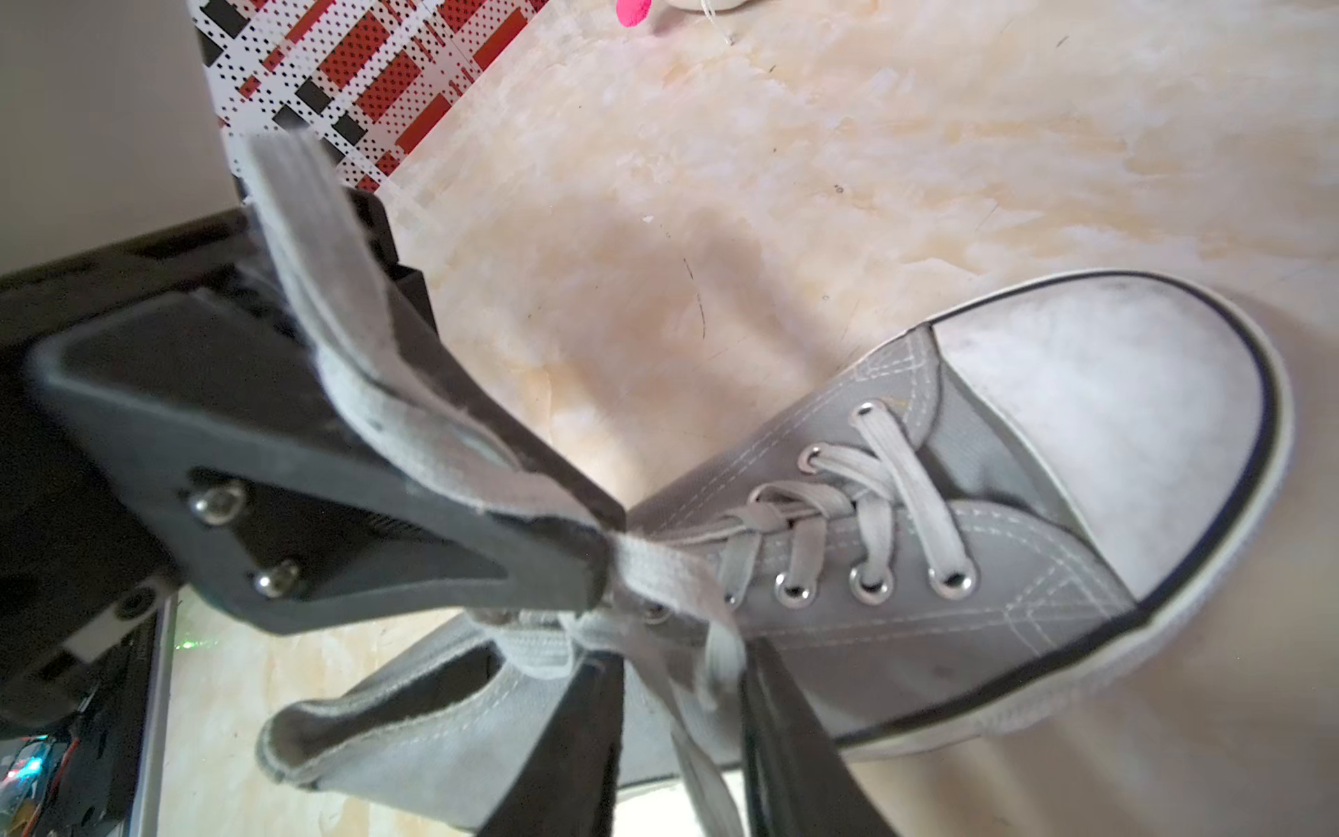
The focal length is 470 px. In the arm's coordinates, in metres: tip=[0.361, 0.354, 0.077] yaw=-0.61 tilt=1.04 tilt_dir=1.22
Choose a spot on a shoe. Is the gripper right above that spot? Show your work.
Shoe: pixel (941, 623)
Where the gripper would land: (758, 688)
Gap right in the picture: about 0.052 m
Gap up in the picture: about 0.009 m
Picture right, in the arm's axes = (cos(yaw), sin(yaw)) = (cos(-0.61), sin(-0.61)) = (0.820, -0.573)
Picture up, in the arm's axes = (-sin(yaw), cos(yaw)) = (0.573, 0.820)
Move = gap right * picture right + gap up * picture up = 0.052 * (0.820, -0.573) + 0.009 * (0.573, 0.820) = (0.048, -0.022) m
Target = tip + move = (0.361, 0.354) + (0.048, -0.022) = (0.409, 0.332) m
Distance to move = sqrt(0.048^2 + (-0.022)^2) = 0.053 m
Lined up (within 0.02 m)? 0.053 >= 0.02, so no
